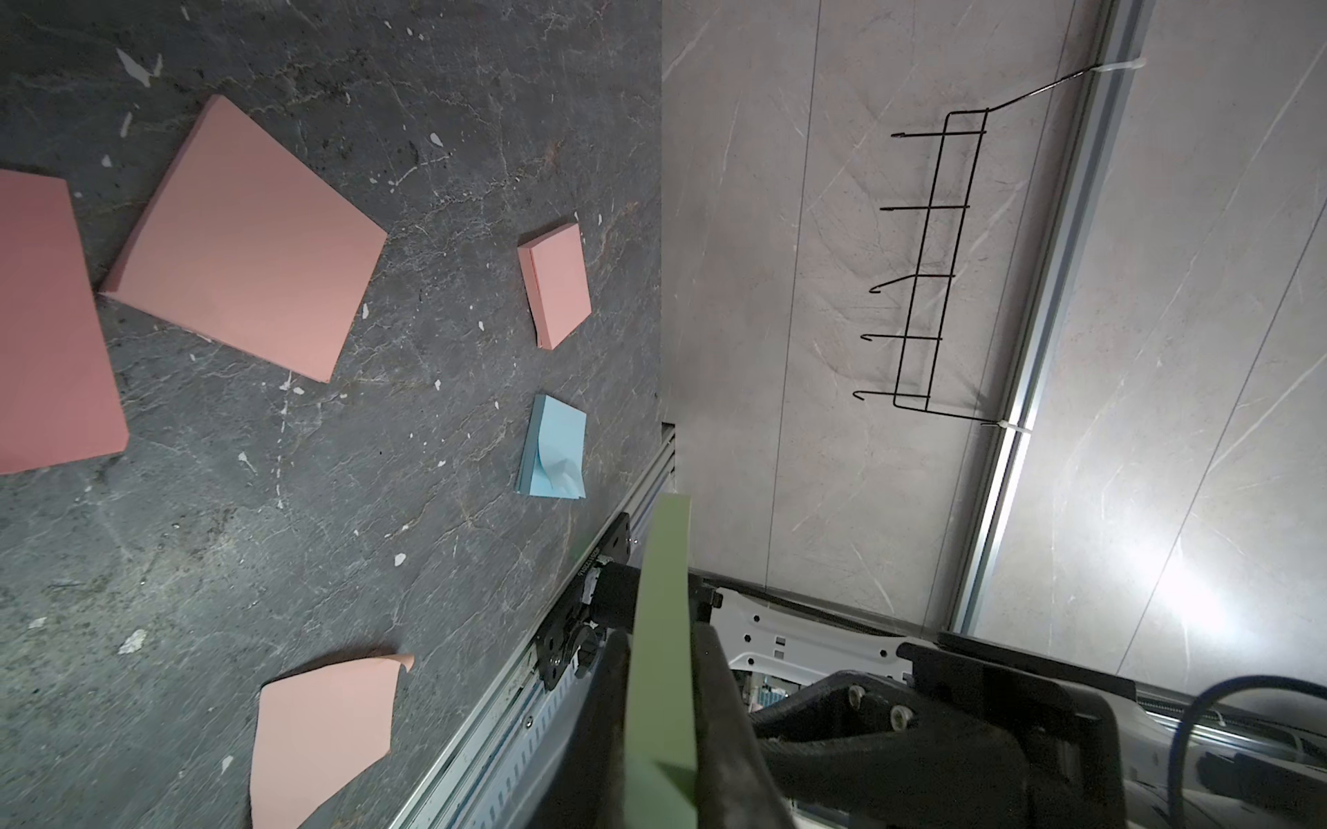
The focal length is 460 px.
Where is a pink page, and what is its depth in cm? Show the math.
Position in the image: (251, 251)
Opposite edges: (215, 338), (290, 153)
Size in the image = sqrt((290 - 215)^2 + (338 - 153)^2) = 200 px
Physical size ≈ 7.6 cm
Distance from the camera = focal length * physical size / size in the image = 460 * 7.6 / 200 = 17.5 cm
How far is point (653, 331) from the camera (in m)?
0.64
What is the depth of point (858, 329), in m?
0.64
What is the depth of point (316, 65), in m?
0.20
